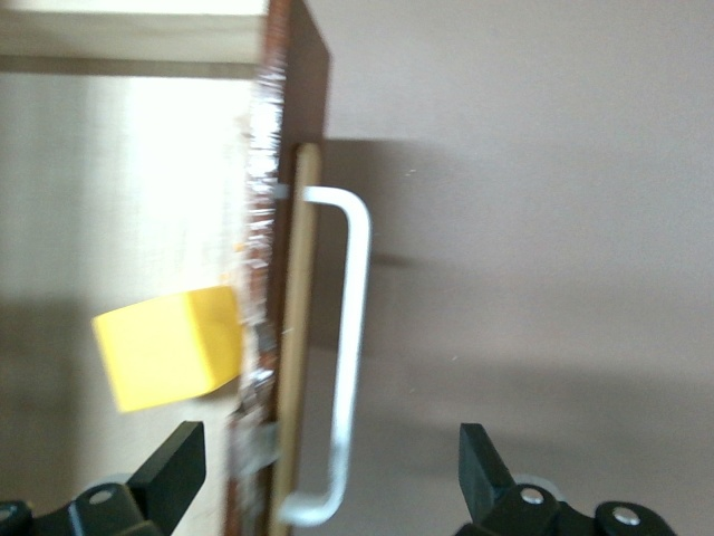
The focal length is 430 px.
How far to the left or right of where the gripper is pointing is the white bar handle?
Left: 17 mm

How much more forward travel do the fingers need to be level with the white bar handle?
37 mm

